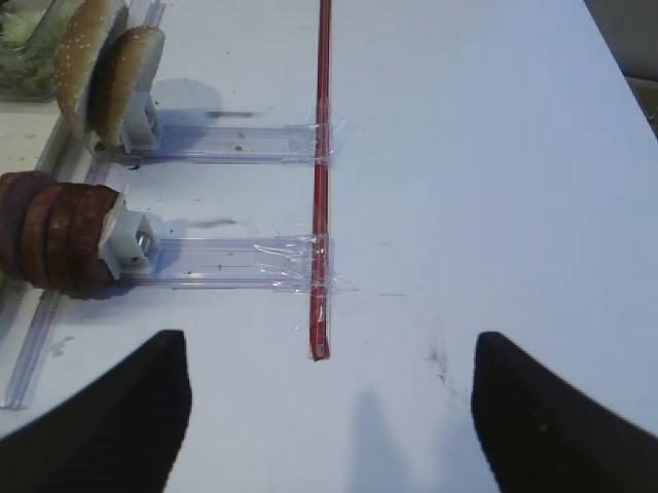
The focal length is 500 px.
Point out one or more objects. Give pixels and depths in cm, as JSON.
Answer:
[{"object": "red strip", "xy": [322, 174], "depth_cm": 37.7}, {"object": "patties", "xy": [52, 231], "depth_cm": 27.4}]

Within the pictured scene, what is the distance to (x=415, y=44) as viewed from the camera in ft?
1.546

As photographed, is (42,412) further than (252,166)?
No

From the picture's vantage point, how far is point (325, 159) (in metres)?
0.386

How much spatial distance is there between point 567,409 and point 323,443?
207mm

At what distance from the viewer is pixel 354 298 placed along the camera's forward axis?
31.7 centimetres

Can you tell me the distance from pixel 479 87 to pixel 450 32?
0.082 meters

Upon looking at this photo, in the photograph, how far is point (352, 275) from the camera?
0.327 meters

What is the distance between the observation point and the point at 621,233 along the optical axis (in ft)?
1.142

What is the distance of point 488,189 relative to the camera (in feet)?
1.214

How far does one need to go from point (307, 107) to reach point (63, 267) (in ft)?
0.746

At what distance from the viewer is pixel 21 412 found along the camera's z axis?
0.275 metres

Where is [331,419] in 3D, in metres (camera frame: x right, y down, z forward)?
(0.000, 0.103, 0.275)

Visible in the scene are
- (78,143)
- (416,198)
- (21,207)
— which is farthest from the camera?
(78,143)

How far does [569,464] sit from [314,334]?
9.19 inches

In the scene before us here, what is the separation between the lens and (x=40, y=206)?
0.910ft

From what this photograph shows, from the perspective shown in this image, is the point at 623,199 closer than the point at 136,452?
No

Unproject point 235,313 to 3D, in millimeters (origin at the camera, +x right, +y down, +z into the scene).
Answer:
(-59, 51, 310)
